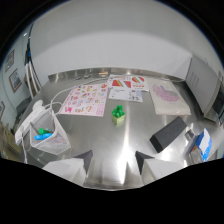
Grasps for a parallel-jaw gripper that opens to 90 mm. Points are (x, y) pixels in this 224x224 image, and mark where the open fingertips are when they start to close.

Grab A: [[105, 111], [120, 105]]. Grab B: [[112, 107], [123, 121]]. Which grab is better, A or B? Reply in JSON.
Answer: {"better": "B", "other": "misses"}

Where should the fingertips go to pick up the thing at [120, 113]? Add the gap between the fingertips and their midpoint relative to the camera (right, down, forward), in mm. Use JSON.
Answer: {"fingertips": [[113, 107], [123, 120]], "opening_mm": 62, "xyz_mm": [20, 4, 286]}

